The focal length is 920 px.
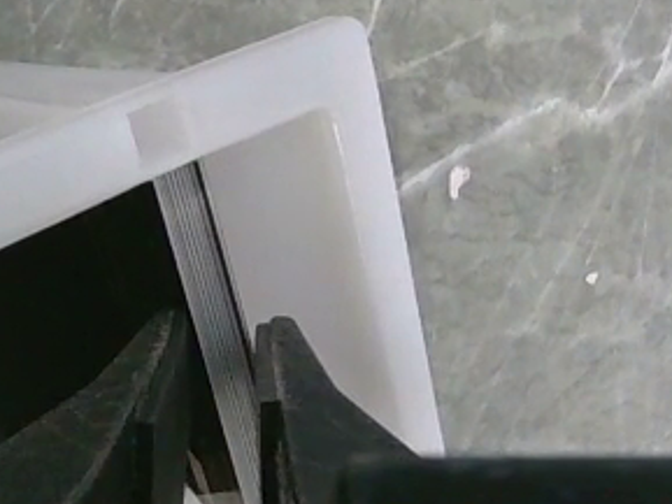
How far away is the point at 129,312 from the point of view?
0.516 feet

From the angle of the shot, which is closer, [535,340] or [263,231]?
[263,231]

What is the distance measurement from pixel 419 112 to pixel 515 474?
21.5 cm

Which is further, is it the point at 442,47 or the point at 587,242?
the point at 587,242

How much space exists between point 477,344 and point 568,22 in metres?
0.100

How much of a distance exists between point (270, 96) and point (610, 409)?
251 millimetres

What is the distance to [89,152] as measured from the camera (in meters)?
0.103

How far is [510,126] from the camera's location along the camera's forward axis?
270 millimetres

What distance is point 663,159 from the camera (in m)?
0.324

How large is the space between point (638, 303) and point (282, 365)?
242 mm

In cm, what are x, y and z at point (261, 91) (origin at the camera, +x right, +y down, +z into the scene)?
(-1.0, -2.1, 11.6)

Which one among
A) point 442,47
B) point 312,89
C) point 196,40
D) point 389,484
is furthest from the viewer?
point 442,47

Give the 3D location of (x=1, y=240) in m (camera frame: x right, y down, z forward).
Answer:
(-0.037, -0.001, 0.098)

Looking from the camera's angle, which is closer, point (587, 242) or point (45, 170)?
point (45, 170)

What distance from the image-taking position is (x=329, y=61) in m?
0.122

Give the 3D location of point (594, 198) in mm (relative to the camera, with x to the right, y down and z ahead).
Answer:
(83, -17, 302)

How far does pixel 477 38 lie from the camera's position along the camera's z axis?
9.99 inches

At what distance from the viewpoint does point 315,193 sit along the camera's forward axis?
13.1cm

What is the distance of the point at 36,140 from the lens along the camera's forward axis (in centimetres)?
9.9

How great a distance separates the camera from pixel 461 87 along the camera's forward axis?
25.3 cm

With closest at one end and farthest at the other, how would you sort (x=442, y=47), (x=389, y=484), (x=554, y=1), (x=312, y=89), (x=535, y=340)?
1. (x=389, y=484)
2. (x=312, y=89)
3. (x=442, y=47)
4. (x=554, y=1)
5. (x=535, y=340)

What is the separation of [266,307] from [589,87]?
18.0 centimetres

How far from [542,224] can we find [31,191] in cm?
21.3
